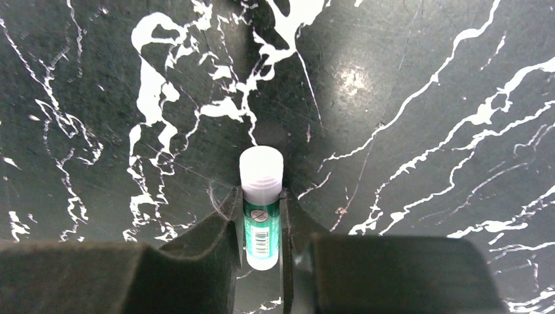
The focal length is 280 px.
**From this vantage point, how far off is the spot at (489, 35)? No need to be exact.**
10 centimeters.

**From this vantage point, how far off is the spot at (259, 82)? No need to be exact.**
12 centimeters.

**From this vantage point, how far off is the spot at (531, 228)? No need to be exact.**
16 centimeters.

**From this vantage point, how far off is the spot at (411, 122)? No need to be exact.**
12 centimeters.

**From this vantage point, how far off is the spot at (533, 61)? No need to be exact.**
10 centimeters.

